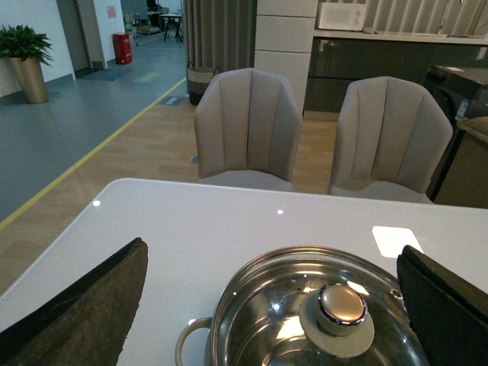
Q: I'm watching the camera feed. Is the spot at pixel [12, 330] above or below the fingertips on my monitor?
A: below
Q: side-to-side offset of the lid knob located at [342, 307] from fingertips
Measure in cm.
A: right 8
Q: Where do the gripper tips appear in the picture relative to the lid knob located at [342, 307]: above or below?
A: above
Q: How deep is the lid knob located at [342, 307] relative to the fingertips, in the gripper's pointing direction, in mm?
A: 105
